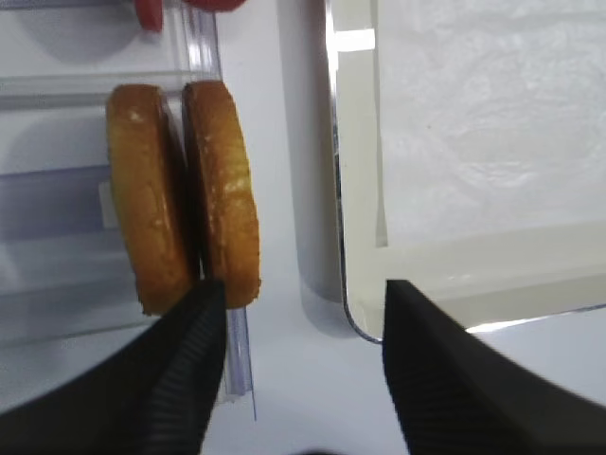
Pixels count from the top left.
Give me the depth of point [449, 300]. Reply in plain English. The distance between the lens and point [449, 300] is 29.6 centimetres.
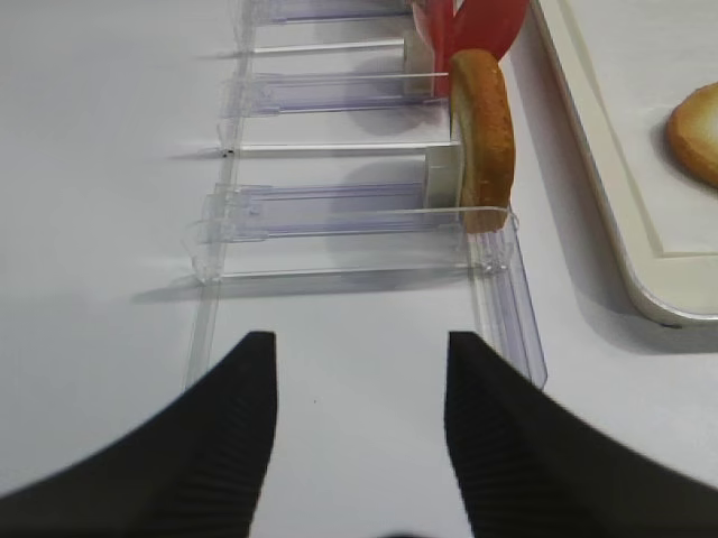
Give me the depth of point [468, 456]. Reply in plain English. The distance between the lens and point [468, 456] is 10.1 centimetres.
